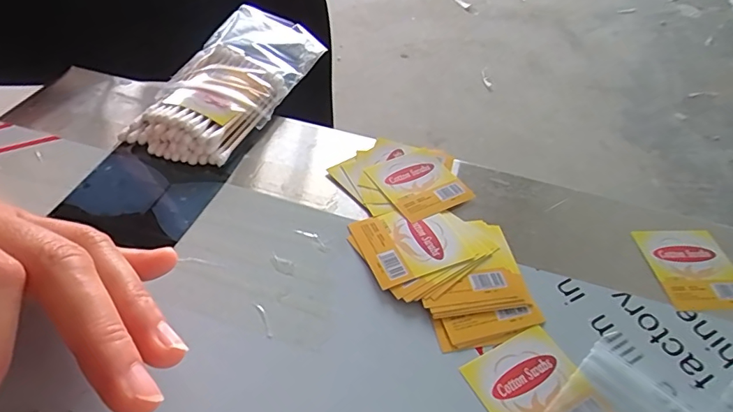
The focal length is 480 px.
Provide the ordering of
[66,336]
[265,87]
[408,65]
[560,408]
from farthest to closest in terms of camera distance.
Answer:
[408,65]
[265,87]
[560,408]
[66,336]

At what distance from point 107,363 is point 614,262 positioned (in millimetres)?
220

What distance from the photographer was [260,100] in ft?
0.869

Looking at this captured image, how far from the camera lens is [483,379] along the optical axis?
174 millimetres

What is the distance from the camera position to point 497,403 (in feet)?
0.551

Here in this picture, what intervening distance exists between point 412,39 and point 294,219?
1122 mm

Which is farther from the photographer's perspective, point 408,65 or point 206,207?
point 408,65

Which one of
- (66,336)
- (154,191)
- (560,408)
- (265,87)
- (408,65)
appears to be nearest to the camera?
(66,336)

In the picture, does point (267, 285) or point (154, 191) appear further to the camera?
point (154, 191)

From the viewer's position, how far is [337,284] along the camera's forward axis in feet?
0.648

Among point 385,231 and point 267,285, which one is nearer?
point 267,285

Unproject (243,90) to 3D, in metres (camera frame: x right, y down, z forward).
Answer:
(-0.068, -0.064, 0.265)

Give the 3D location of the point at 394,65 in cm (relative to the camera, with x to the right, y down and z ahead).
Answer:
(6.9, -35.1, 119.8)

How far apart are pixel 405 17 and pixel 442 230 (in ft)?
4.073

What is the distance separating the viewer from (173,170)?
238mm

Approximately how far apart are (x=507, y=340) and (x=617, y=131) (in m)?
1.012

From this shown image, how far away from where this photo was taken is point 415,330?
185 millimetres

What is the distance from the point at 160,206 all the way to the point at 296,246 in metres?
0.067

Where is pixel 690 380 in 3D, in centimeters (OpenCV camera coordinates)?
(12.1, 6.5, 17.9)

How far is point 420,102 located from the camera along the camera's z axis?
1.132 m

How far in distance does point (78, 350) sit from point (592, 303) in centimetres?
18.6

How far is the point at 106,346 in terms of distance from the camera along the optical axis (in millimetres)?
133

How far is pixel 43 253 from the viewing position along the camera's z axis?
139mm
